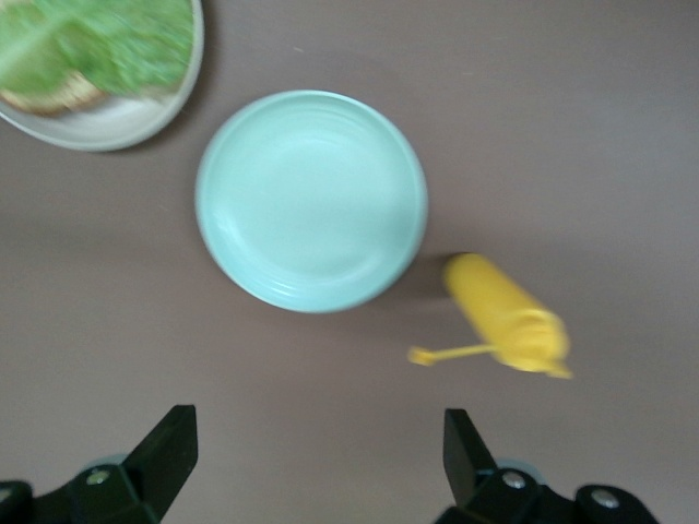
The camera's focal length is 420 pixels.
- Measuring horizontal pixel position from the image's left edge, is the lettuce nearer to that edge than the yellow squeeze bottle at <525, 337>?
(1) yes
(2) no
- 1
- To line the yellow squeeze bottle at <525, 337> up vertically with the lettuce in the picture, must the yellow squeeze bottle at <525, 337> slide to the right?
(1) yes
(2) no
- 2
